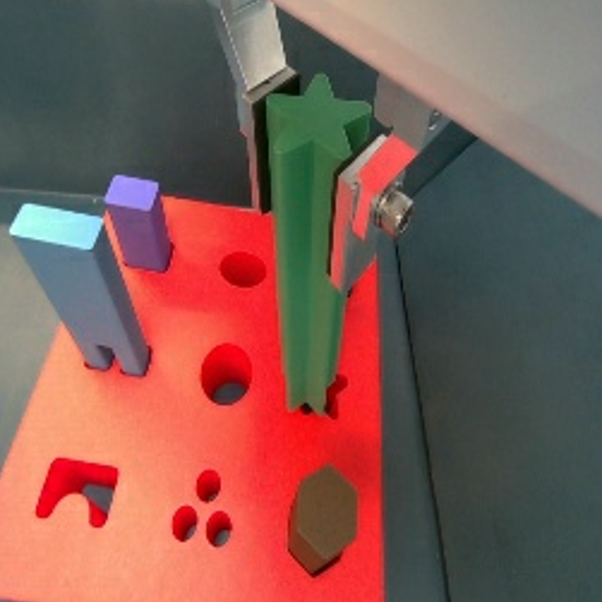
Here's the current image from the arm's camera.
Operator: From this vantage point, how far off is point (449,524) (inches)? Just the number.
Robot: 11
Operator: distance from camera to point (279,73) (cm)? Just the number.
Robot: 14
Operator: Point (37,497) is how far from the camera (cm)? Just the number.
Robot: 21
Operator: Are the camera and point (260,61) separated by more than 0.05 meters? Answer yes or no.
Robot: yes
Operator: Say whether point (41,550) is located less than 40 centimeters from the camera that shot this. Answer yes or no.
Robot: yes
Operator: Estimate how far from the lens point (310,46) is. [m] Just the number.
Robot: 0.30
